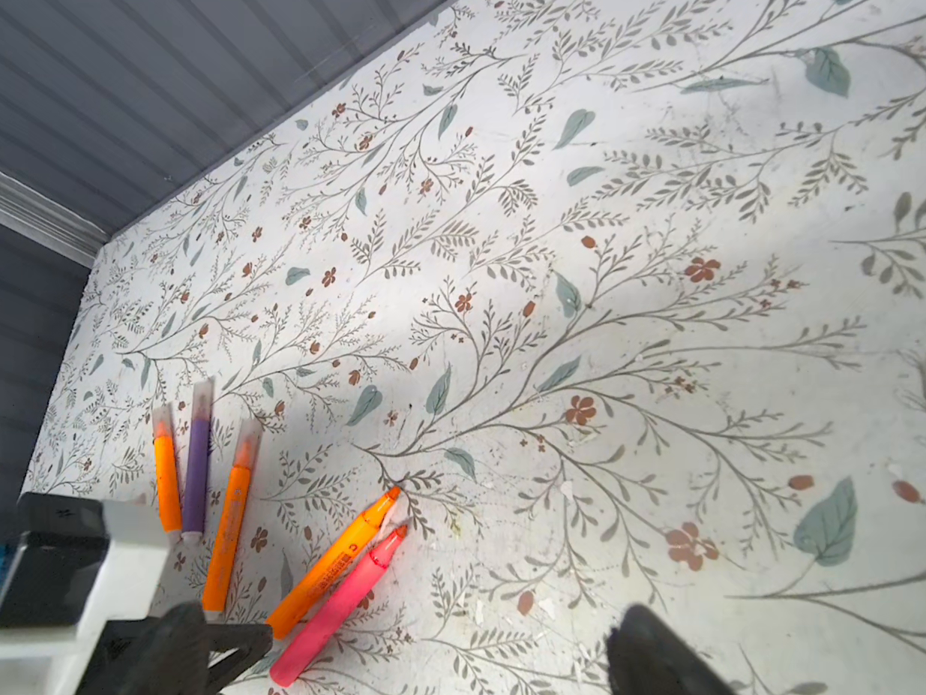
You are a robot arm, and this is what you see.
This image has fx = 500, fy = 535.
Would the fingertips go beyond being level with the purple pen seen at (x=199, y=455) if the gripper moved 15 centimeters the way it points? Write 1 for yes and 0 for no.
0

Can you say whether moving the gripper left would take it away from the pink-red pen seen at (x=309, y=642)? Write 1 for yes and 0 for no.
0

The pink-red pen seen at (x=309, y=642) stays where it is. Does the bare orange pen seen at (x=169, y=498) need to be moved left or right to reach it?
Right

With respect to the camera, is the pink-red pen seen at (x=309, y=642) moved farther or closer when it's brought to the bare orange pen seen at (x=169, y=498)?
Farther

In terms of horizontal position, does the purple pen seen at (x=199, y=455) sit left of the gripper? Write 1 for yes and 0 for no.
1

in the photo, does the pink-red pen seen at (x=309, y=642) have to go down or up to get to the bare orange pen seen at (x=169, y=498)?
Up

